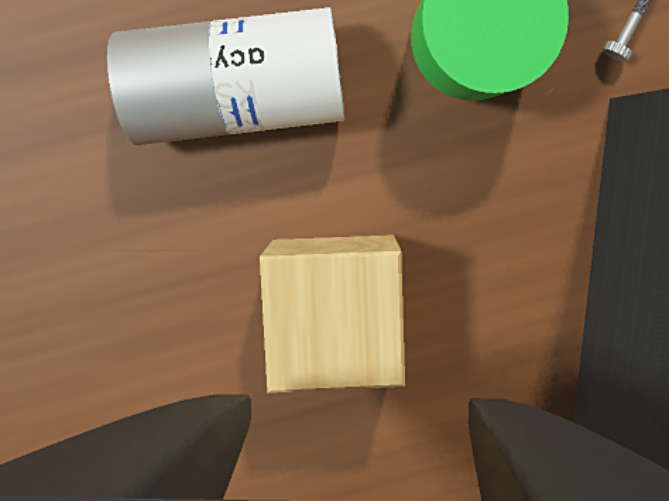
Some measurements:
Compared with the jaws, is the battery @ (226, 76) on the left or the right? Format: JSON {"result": "left"}
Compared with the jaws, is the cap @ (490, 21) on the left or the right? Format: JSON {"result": "right"}
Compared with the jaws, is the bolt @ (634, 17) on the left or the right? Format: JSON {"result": "right"}
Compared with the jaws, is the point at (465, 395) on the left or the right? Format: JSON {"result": "right"}
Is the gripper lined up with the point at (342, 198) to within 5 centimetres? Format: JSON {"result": true}
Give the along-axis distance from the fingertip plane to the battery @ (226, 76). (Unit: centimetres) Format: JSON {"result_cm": 2.3}
